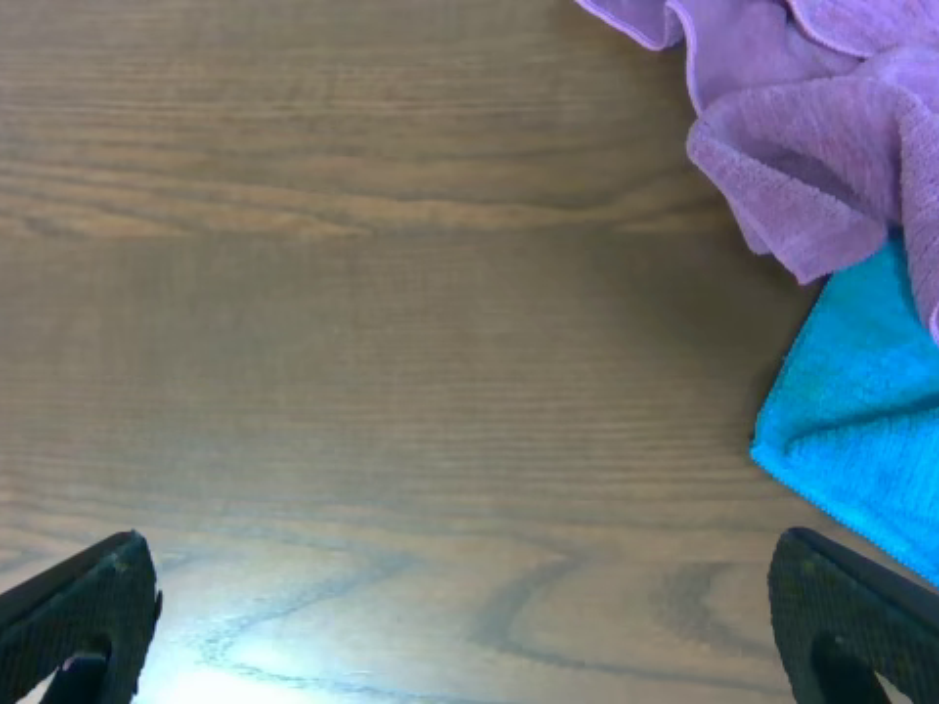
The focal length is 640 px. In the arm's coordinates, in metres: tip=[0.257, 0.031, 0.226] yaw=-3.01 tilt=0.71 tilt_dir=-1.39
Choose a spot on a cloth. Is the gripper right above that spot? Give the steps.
Cloth: pixel (936, 456)
Where the gripper would land: (474, 546)
Gap right in the image ≈ 0.227 m
Gap up in the image ≈ 0.044 m
Image right, in the arm's axes = (cos(yaw), sin(yaw)) = (cos(-3.01), sin(-3.01)) = (-0.991, -0.131)
Image up, in the arm's axes = (-sin(yaw), cos(yaw)) = (0.131, -0.991)
Move = gap right × image right + gap up × image up = 0.227 × (-0.991, -0.131) + 0.044 × (0.131, -0.991) = (-0.219, -0.073) m
Target = tip + move = (0.257, 0.031) + (-0.219, -0.073) = (0.038, -0.042) m
Distance to move = √((-0.219)² + (-0.073)²) = 0.231 m
Lined up (within 0.02 m)? 0.231 ≥ 0.02, so no
